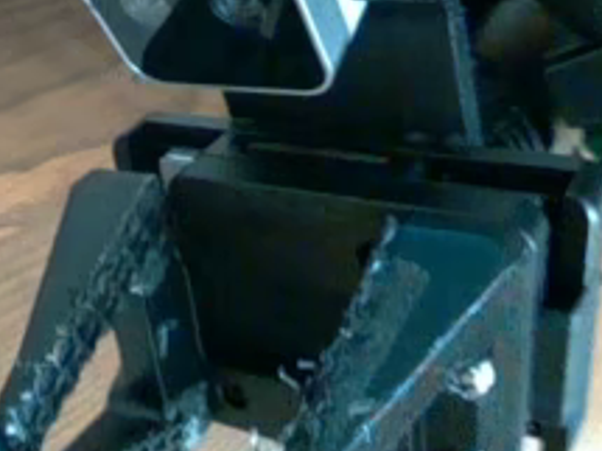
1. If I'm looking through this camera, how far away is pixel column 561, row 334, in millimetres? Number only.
168
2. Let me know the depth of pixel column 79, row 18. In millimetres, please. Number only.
408
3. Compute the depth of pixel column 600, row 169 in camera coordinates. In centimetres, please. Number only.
16.2
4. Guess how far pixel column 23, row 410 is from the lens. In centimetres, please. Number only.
14.8
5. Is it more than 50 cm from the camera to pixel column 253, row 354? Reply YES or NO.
NO
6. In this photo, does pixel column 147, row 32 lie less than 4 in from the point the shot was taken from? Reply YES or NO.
NO
